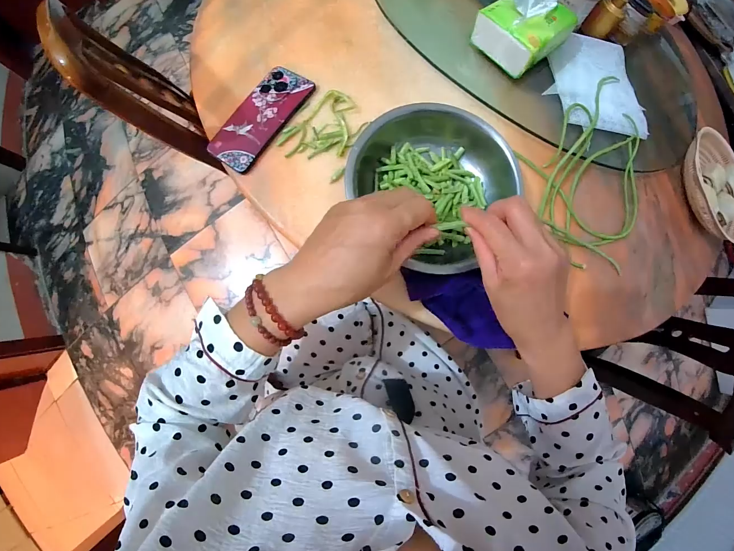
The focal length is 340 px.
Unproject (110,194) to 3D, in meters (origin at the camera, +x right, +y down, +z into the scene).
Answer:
(-1.109, -0.350, 1.143)

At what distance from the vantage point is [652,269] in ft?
1.39

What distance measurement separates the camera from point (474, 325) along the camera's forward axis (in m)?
0.40

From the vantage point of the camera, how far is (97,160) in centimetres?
116.0

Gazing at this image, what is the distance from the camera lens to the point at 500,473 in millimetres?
260

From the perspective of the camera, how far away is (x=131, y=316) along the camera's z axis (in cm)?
111.7

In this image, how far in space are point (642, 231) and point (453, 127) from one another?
0.36 metres

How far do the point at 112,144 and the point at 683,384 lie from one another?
3025 mm

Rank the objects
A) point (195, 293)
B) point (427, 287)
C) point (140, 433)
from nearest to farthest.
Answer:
point (140, 433) < point (427, 287) < point (195, 293)

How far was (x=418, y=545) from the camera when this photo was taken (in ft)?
0.57

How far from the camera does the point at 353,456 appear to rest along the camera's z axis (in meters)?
0.26

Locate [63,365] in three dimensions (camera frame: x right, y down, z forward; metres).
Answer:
(-1.442, 0.418, 1.095)

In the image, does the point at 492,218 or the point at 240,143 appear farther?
the point at 240,143

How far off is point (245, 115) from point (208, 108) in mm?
71

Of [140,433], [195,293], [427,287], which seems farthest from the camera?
[195,293]

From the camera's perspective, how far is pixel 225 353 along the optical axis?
0.27m

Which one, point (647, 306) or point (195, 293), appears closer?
point (647, 306)

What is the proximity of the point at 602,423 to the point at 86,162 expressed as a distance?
1934mm

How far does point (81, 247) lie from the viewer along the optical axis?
3.680 ft

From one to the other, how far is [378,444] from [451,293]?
193 millimetres

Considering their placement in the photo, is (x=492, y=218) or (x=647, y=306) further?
(x=647, y=306)

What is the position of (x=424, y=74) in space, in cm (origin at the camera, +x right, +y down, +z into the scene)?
(8.2, -29.4, 43.2)

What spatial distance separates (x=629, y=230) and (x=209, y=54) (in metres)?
0.71
